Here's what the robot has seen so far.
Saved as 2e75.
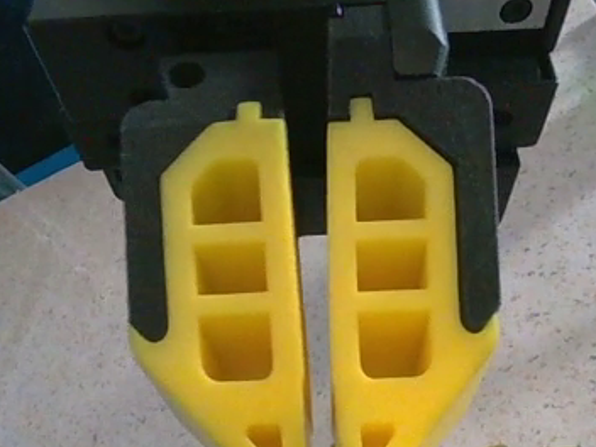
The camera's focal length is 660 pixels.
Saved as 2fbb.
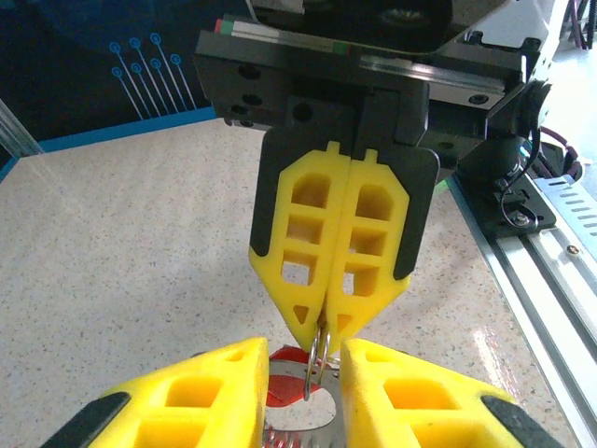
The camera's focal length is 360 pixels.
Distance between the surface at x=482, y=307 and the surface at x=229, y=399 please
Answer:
Somewhere around 31.3 centimetres.
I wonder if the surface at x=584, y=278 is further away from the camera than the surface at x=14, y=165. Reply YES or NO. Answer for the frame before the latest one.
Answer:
NO
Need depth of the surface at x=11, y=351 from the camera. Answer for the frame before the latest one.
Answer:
About 60.2 centimetres from the camera.
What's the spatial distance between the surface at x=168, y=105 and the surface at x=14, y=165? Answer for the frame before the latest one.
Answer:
86.5 centimetres
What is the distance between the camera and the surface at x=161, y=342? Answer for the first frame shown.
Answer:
The camera is 9.8 centimetres from the surface at x=161, y=342.
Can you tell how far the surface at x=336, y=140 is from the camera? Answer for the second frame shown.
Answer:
Close to 10.8 centimetres.
